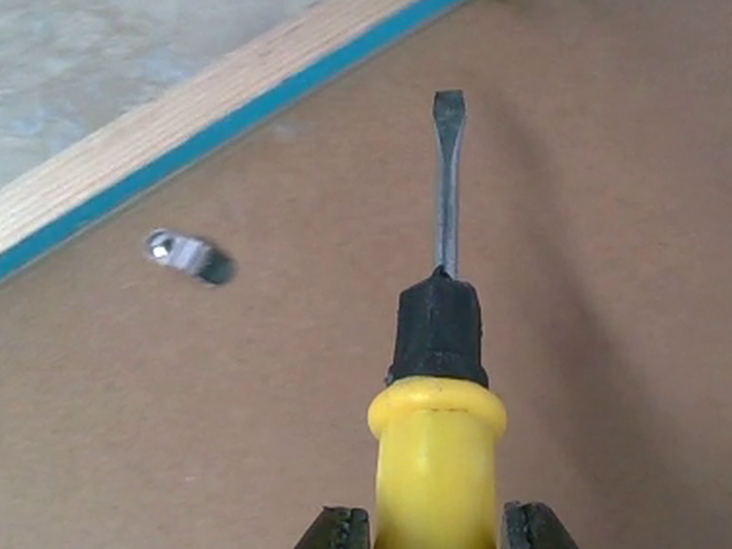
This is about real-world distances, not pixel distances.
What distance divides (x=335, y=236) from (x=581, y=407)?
69 mm

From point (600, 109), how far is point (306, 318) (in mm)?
88

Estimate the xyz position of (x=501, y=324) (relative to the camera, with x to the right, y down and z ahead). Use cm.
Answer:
(3.0, 1.1, 16.8)

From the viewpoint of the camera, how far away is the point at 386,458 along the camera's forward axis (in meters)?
0.100

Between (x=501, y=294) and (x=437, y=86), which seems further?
(x=437, y=86)

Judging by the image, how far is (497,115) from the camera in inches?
7.41

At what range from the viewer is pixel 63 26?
0.217m

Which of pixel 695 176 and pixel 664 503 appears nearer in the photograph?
pixel 664 503

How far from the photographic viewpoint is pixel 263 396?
0.173 m

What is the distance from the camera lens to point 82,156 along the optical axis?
0.200 metres

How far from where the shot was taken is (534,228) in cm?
17.5

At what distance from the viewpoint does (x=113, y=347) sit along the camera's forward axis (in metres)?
0.183

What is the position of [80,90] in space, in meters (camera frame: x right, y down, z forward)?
(-0.075, -0.049, 0.209)

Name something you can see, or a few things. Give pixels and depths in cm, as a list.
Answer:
- yellow-handled screwdriver [431,446]: 9.6 cm

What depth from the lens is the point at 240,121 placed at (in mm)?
197

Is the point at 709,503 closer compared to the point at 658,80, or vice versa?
the point at 709,503

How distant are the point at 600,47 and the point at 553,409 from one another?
95 mm

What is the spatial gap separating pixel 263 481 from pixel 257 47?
0.110 m
